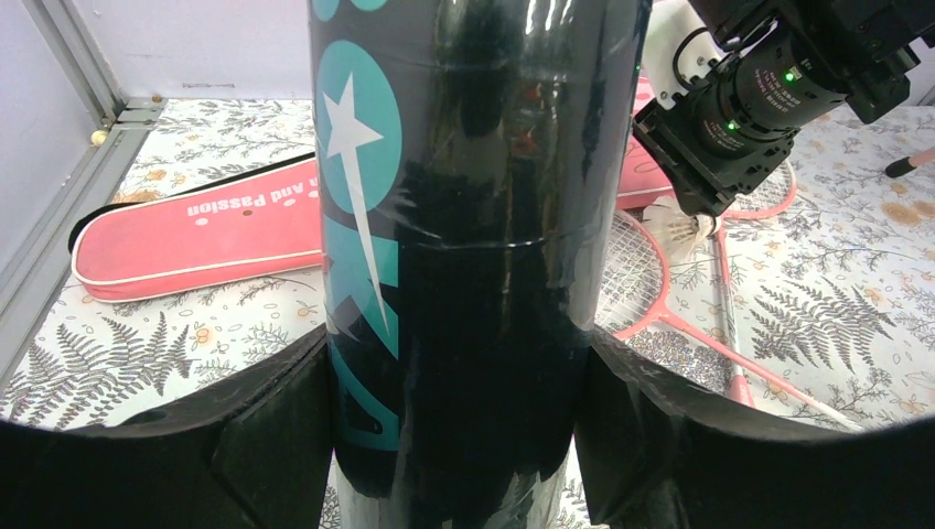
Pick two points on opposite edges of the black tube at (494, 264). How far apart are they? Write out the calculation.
Actual size: about 5.5 cm
Opposite edges: (326, 264), (600, 264)
Apparent size = 600 - 326 = 274 px
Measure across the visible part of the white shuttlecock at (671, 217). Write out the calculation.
Actual size: about 5.9 cm
Opposite edges: (656, 201), (699, 245)
Apparent size = sqrt((699 - 656)^2 + (245 - 201)^2) = 62 px
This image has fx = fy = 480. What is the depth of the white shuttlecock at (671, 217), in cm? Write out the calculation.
Distance from the camera = focal length * actual size / apparent size = 480 * 5.9 / 62 = 45.7 cm
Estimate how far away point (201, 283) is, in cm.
39.4
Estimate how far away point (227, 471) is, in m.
0.07
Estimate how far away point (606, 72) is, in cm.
7.7
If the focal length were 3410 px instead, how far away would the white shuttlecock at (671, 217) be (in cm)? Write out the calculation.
Distance from the camera = focal length * actual size / apparent size = 3410 * 5.9 / 62 = 324.5 cm
